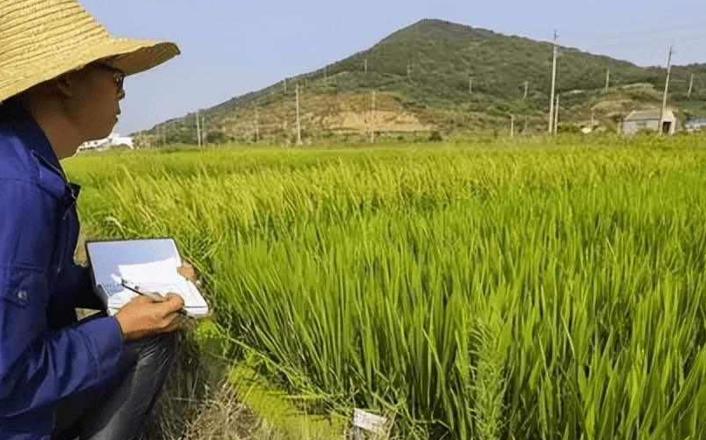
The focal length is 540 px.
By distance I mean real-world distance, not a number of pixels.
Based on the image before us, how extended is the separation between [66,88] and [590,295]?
129cm

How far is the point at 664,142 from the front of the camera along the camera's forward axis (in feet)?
44.6

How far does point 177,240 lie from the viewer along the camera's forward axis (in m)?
2.52

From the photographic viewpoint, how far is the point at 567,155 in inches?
236

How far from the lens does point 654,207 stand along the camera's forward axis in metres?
2.61

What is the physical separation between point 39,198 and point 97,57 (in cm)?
27

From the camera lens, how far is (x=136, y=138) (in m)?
32.5

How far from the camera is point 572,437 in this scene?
3.12 ft

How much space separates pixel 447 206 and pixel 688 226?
1089 mm

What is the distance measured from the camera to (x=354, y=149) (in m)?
14.8

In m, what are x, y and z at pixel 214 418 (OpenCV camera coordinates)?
(-0.39, 0.55, 1.50)

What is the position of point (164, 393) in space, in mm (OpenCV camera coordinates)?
(-569, 524, 1627)

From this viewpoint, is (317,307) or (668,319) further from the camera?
(317,307)

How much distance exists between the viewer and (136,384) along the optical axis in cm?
121

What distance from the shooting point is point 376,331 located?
4.54 ft

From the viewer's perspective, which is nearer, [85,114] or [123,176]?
[85,114]

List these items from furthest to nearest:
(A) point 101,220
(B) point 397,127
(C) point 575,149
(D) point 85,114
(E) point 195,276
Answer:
(B) point 397,127, (C) point 575,149, (A) point 101,220, (E) point 195,276, (D) point 85,114

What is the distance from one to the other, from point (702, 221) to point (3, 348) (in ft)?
8.23

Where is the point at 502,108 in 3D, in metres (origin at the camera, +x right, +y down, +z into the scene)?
(17.78, -13.31, 64.14)

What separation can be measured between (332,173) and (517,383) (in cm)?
306

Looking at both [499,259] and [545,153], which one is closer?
[499,259]

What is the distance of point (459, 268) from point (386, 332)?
37cm

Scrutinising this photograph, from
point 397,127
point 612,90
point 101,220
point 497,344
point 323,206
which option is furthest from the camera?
point 612,90
